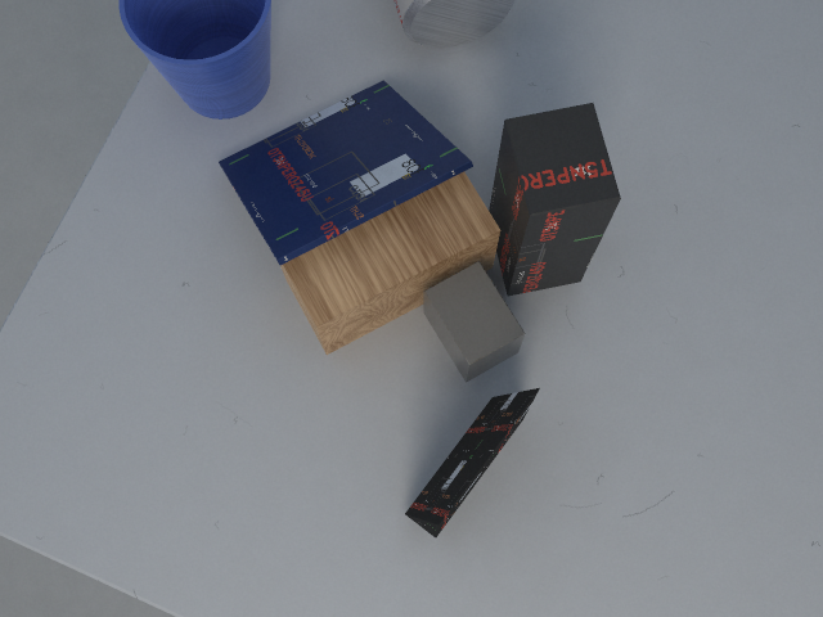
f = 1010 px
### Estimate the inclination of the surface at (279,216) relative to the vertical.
About 55°

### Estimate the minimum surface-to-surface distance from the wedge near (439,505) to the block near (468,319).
About 1.5 centimetres

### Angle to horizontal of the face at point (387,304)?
About 90°

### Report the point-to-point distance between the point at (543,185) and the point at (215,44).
About 28.3 centimetres

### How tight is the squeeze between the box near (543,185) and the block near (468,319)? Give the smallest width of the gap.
About 1.3 centimetres

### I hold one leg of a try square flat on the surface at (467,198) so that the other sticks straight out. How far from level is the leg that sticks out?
About 90°

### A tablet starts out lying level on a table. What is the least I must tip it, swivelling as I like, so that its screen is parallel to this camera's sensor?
About 17°

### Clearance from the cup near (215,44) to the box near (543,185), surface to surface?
About 15.5 centimetres

